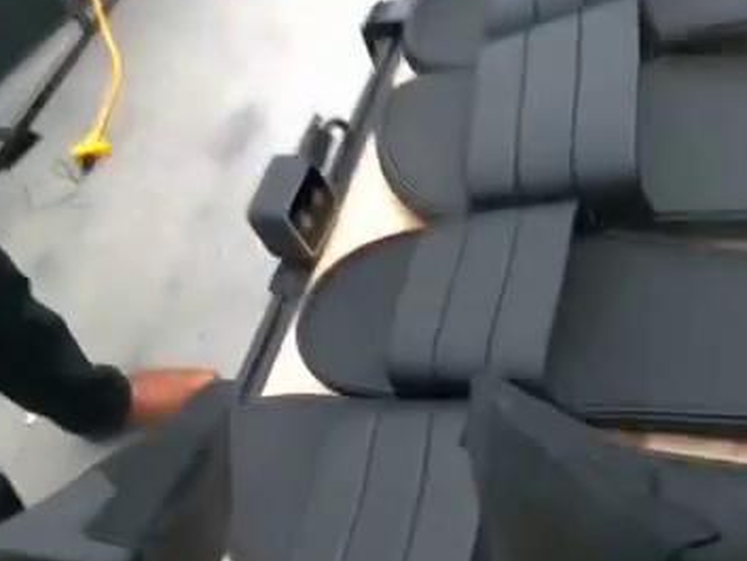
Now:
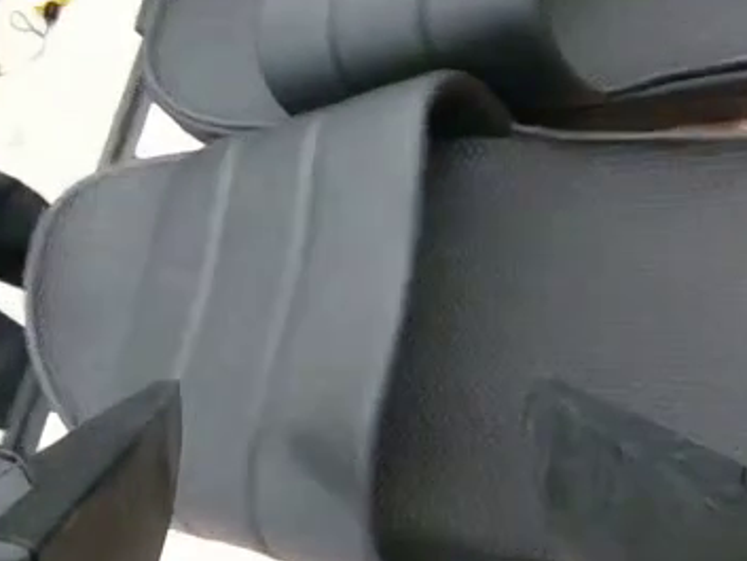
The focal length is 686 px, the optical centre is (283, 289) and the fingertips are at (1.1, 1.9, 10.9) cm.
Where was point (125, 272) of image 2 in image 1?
[293, 477]
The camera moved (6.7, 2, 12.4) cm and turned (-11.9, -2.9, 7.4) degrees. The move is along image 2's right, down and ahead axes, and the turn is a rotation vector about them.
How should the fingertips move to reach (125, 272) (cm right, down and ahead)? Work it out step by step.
Match in image 1: (293, 477)
Lens distortion: small
Corrected for the turn = (293, 477) rotated by (11.9, 2.9, -7.4) degrees = (341, 326)
Disparity in x = 341 - 125 = 216 px
Pixels from centre = 341 - 283 = 58 px
Depth = (focal length · move right - pixels from centre · move ahead) / disparity = (686 · 6.7 - 58 · 12.4) / 216 = (4596.2 - 719.2) / 216 = 3877 / 216 = 17.9 cm
Right of the camera = (x - centre x) · depth / focal length = (125 - 283) · 17.9 / 686 = -4.1 cm
Down from the camera = (y - centre y) · depth / focal length = (272 - 289) · 17.9 / 686 = -0.4 cm
Offset = (right, down, depth) - fingertips = (-4.1, -0.4, 17.9) - (1.1, 1.9, 10.9) = (-5.2, -2.3, 7.0) cm
Between the fingers? no
